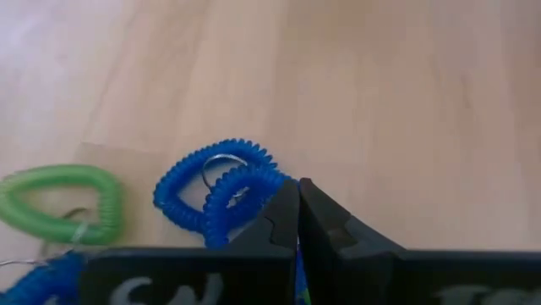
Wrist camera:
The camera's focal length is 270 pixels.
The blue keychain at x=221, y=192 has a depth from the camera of 0.123m.
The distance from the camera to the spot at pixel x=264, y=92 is 0.157m.
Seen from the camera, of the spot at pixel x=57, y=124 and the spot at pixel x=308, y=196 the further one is the spot at pixel x=57, y=124.
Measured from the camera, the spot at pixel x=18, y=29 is 0.161m away.
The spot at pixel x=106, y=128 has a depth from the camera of 0.145m.
